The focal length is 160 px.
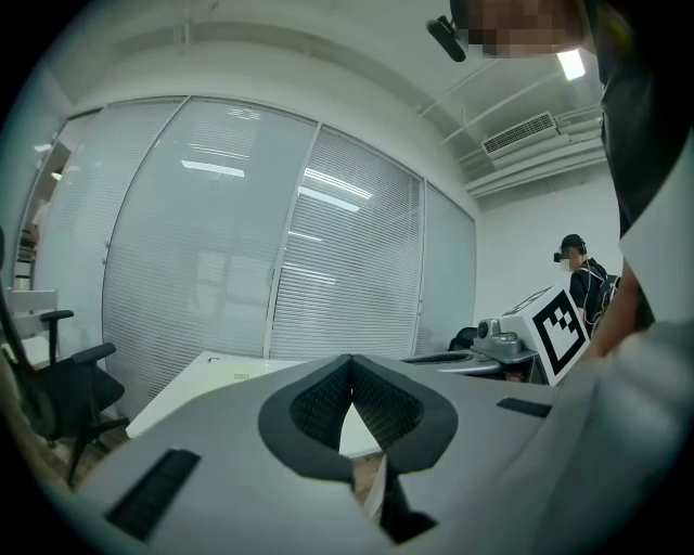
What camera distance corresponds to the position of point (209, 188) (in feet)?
2.064

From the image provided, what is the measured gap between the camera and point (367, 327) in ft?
3.320

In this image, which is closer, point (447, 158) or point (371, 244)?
point (371, 244)

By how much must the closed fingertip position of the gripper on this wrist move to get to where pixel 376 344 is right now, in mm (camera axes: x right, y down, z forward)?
(180, 399, 930)

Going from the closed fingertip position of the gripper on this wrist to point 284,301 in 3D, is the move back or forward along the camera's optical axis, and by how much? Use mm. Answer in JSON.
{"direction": "forward", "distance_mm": 701}

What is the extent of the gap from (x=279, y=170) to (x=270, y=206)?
234 mm

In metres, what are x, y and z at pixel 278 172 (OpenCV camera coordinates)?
(-0.400, -0.592, 0.797)

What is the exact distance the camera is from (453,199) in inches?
59.98

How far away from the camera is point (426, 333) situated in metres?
1.250

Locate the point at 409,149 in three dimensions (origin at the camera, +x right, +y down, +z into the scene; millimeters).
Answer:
(575, -1214, 1267)

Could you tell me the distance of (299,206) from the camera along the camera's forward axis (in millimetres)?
853

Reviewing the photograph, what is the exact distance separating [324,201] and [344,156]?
402 mm

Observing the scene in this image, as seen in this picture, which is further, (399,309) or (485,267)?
(485,267)

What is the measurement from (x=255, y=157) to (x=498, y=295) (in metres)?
2.512

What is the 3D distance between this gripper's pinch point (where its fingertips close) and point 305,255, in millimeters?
810

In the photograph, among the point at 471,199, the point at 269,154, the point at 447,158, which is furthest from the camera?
the point at 471,199

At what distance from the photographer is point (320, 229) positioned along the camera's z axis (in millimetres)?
903

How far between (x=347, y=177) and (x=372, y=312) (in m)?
0.910

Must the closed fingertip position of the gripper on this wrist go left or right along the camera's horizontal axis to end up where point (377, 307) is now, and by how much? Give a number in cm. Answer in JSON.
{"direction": "right", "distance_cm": 18.4}

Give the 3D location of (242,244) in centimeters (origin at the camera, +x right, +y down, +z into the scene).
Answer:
(-52.8, -16.1, 72.3)

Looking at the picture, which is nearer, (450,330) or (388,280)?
(388,280)

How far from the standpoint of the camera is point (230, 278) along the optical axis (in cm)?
69.7

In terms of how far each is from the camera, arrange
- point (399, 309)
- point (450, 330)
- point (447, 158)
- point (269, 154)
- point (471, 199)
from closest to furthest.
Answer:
point (269, 154) → point (399, 309) → point (450, 330) → point (447, 158) → point (471, 199)

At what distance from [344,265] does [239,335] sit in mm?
684

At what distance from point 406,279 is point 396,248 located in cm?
23.5

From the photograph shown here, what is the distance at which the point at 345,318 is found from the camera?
951mm

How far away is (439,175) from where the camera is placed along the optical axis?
1449 mm
